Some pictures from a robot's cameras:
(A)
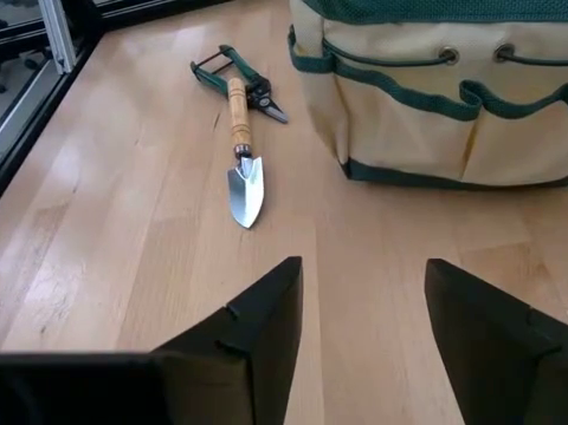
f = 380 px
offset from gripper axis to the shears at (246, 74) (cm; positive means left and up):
+11, +5
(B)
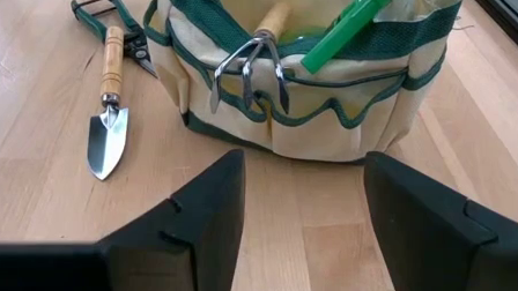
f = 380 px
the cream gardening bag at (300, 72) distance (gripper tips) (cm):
11
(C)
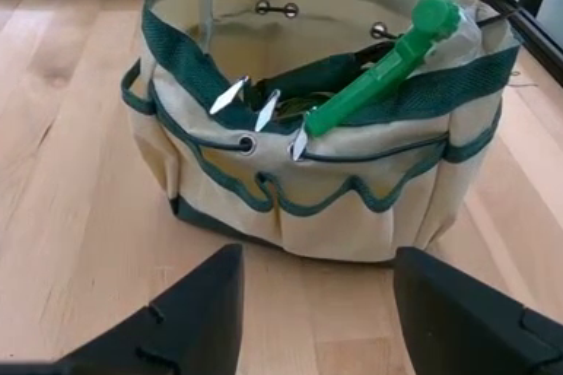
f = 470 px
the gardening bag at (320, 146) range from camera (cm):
21
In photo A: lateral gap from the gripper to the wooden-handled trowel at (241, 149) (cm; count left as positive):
+9
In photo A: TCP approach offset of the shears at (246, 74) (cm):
35
